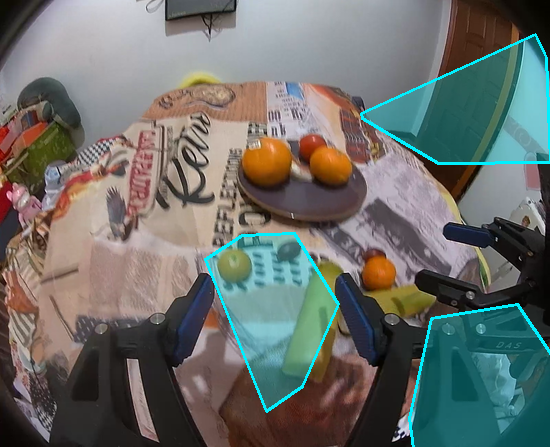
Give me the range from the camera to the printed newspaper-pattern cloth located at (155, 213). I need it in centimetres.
23.6 centimetres
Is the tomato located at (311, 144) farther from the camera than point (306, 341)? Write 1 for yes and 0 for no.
1
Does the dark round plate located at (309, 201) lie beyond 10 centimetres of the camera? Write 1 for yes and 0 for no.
1
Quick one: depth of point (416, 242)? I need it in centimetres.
25.8 centimetres
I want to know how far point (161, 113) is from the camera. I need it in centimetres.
41.6 centimetres
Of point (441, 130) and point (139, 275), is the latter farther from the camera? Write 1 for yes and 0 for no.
0
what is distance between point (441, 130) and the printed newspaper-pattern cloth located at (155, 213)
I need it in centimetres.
235.4 centimetres
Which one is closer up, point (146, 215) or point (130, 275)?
Point (130, 275)
